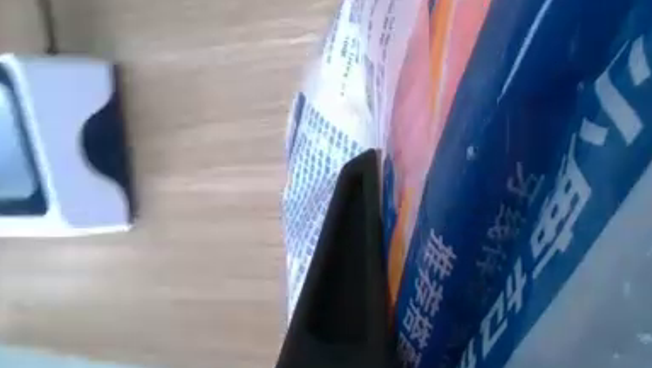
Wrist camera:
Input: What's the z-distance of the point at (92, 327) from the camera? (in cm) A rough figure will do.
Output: I'd say 42 cm.
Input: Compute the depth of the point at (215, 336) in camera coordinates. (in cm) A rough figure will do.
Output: Approximately 35 cm.
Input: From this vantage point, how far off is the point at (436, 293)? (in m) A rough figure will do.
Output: 0.07 m.
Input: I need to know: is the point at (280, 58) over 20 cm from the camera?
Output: Yes
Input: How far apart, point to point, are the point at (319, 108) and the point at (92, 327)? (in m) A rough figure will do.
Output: That's roughly 0.35 m.
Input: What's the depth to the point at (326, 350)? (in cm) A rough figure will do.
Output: About 7 cm from the camera.
